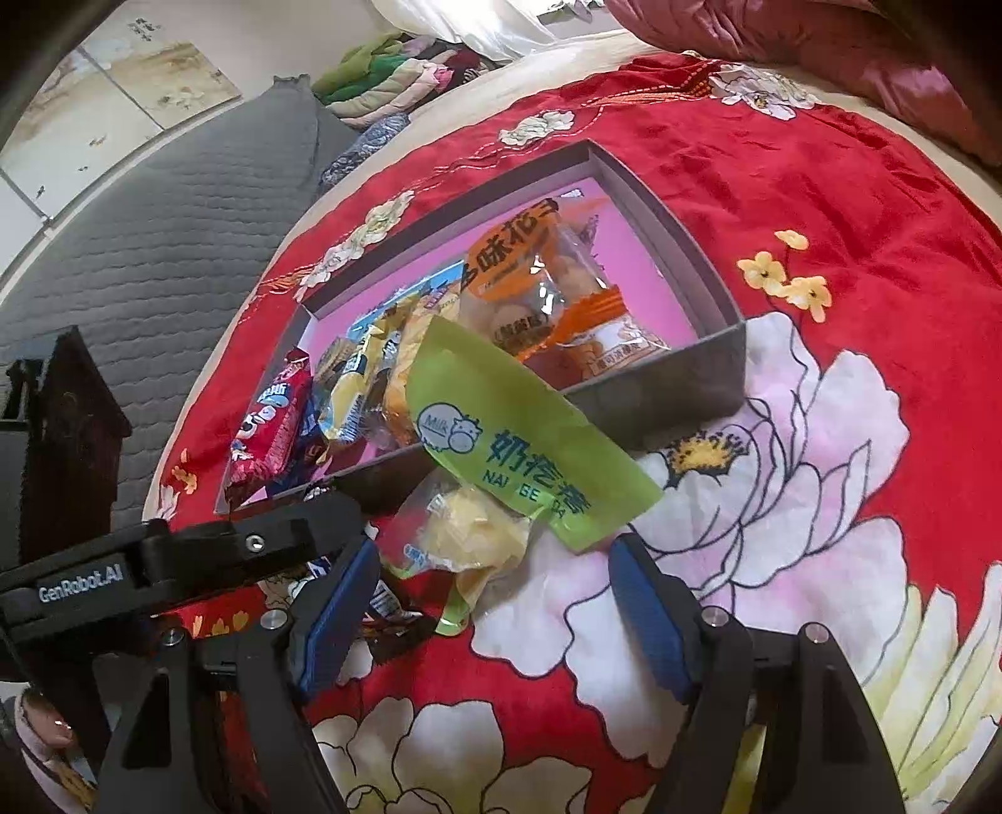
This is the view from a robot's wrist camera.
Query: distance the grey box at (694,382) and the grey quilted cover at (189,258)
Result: 99.9 centimeters or so.
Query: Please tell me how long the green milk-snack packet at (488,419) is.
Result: 7.6 centimeters.
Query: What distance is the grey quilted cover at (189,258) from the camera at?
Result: Close to 60.2 centimeters.
